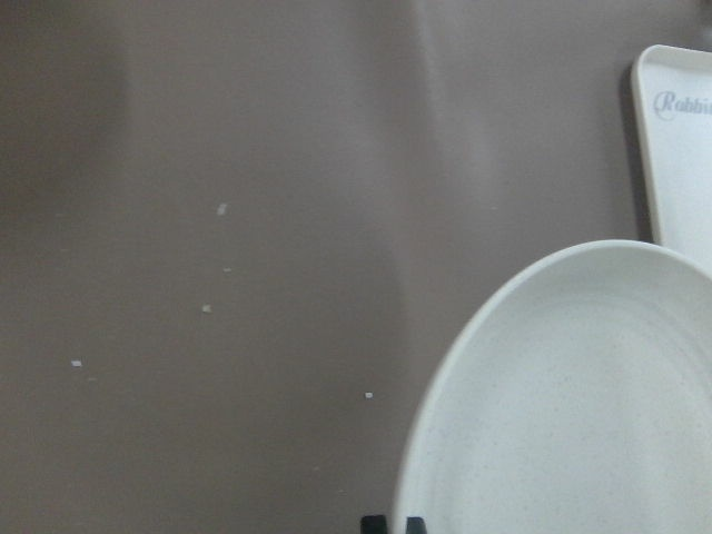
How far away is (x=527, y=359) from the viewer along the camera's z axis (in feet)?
0.66

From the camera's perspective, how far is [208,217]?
308 mm

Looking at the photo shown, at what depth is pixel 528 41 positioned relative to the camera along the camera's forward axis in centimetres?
40.9

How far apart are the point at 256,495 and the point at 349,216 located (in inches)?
6.95

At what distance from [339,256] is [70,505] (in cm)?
19.9

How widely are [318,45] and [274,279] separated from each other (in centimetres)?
16.3

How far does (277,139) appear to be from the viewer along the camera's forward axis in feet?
1.08

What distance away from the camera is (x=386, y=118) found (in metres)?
0.36

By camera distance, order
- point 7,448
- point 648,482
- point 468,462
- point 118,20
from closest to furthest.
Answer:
point 468,462 < point 648,482 < point 7,448 < point 118,20

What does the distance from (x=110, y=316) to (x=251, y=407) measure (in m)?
0.09

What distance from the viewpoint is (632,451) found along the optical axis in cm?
21.2

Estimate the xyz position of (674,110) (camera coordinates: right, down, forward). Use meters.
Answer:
(0.277, -0.139, 0.449)

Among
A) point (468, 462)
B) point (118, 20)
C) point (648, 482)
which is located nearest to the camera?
point (468, 462)

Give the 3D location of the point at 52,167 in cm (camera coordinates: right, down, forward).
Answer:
(-16.7, -5.7, 28.5)

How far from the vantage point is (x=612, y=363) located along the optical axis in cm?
21.4

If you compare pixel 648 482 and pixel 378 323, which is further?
pixel 378 323

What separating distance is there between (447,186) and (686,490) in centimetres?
22.5

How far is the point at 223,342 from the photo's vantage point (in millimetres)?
299

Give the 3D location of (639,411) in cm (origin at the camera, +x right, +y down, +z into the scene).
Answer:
(11.8, 5.9, 21.7)

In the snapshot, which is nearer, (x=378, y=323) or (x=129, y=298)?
(x=129, y=298)

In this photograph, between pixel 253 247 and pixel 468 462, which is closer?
pixel 468 462

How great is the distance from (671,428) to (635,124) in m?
0.30

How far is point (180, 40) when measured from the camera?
1.047ft
